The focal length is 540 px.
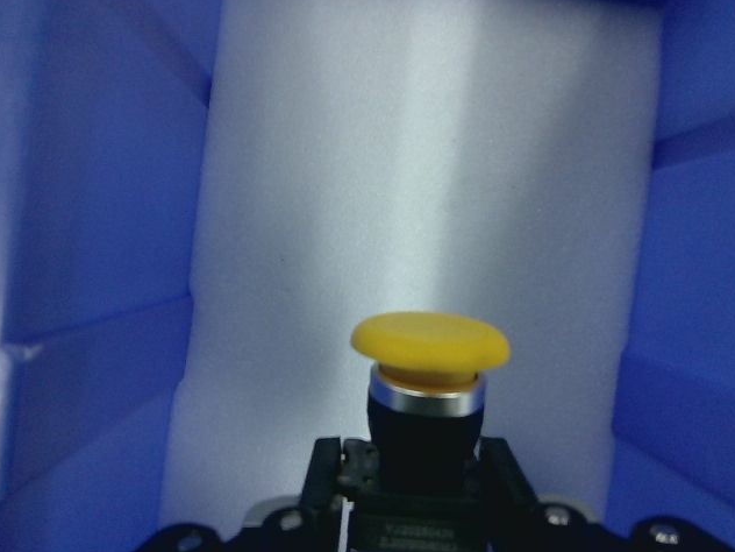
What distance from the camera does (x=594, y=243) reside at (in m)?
0.216

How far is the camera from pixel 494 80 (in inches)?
8.43

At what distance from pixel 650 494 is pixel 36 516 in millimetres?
190

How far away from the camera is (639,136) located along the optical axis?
0.216 meters

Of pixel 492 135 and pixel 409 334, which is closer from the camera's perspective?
pixel 409 334

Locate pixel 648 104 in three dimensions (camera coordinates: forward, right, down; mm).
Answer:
(216, 112, -69)

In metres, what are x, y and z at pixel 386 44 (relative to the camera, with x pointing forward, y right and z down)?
(0.212, 0.008, -0.091)

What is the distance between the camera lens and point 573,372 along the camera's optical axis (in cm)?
21.7

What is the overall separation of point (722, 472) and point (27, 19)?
207 millimetres

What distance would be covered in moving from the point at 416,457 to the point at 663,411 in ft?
0.347

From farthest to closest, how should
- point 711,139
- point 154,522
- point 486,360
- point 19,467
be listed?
point 154,522 > point 711,139 > point 486,360 > point 19,467

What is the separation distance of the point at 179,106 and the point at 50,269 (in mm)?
83

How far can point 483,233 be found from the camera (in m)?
0.215

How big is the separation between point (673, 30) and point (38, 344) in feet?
0.777

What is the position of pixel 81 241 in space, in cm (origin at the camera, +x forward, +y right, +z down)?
(12.6, -6.7, -0.8)

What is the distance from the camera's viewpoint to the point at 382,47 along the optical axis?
21.2 cm

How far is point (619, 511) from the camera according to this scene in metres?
0.208

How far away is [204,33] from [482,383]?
152mm

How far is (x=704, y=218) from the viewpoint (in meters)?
0.181

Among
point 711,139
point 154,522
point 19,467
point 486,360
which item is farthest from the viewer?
point 154,522

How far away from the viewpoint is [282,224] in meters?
0.212

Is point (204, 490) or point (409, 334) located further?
point (204, 490)

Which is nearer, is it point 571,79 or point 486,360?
point 486,360
